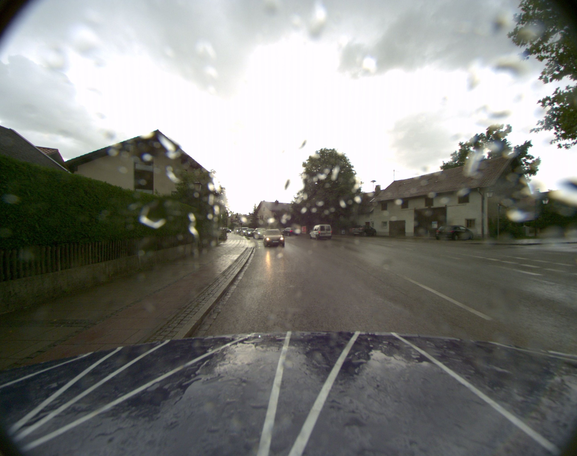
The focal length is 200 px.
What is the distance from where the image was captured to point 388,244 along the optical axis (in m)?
16.8

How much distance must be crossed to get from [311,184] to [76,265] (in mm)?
34232

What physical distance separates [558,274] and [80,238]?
13331 mm

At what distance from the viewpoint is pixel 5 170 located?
11.4 ft

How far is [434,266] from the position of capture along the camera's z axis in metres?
7.88

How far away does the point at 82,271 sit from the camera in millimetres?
4805

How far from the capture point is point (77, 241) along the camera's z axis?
4.62m

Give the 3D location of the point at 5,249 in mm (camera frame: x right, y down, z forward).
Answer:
(-4746, 321, 3388)

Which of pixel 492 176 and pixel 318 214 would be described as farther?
pixel 318 214

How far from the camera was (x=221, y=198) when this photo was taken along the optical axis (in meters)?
15.2

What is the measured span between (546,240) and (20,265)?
31439mm

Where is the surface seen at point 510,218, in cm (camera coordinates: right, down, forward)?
(2238, -123, 2055)

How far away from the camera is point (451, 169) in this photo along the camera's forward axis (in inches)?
1070

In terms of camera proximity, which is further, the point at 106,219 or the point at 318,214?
the point at 318,214

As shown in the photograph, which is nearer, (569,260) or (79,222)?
(79,222)

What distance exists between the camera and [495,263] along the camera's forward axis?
26.8 ft

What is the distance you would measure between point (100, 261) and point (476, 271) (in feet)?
37.4

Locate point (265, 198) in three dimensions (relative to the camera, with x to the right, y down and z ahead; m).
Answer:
(-8.43, -10.98, 70.74)

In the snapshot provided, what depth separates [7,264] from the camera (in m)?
3.44

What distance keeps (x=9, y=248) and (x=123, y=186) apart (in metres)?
22.8

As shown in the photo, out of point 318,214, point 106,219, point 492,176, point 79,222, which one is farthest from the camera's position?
point 318,214

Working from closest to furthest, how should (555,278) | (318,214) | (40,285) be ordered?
(40,285) → (555,278) → (318,214)

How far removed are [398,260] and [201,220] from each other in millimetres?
11570
